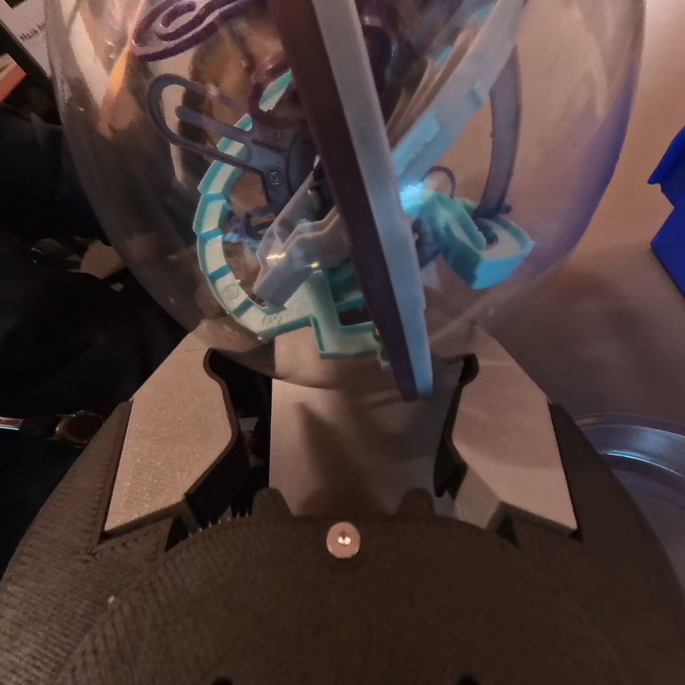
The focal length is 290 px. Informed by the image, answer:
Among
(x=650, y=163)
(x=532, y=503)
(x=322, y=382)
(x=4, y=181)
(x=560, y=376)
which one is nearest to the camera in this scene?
(x=532, y=503)

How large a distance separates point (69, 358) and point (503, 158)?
0.31 metres

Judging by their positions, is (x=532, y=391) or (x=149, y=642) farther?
(x=532, y=391)

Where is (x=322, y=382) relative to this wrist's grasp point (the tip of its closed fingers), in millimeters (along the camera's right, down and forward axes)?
(-5, 26, -71)

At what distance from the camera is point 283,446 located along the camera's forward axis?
0.546ft

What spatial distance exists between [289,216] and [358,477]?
0.438 ft

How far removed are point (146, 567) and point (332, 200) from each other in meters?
0.07

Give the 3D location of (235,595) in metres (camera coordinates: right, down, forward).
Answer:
(-0.016, 0.038, 0.043)

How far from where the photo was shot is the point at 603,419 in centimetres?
12.2

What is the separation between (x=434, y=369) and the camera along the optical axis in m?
0.16

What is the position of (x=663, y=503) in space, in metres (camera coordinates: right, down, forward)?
(0.127, 0.064, 0.114)

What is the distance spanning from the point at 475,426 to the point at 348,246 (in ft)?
0.20

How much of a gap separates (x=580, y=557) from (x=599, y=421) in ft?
0.32

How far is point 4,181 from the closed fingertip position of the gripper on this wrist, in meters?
0.34

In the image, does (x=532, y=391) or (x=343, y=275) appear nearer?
(x=343, y=275)

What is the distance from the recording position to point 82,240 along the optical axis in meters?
1.03

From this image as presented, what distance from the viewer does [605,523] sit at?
0.06m

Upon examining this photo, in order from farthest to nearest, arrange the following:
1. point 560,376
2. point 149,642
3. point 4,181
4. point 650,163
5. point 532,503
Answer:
point 4,181 > point 650,163 > point 560,376 > point 532,503 > point 149,642

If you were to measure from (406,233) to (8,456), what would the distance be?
0.30m

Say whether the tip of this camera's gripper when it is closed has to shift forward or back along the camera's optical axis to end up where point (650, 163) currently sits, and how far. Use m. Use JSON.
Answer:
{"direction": "forward", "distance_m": 0.028}

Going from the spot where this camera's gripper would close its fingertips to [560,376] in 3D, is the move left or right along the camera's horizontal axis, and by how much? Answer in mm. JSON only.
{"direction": "right", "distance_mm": 109}

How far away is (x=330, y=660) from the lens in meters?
0.04

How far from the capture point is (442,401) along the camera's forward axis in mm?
153

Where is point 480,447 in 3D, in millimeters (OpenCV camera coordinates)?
(34, 26, 71)

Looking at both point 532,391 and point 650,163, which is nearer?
point 532,391

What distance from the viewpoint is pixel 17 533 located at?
0.622ft

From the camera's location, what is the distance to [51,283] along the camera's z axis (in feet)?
0.82
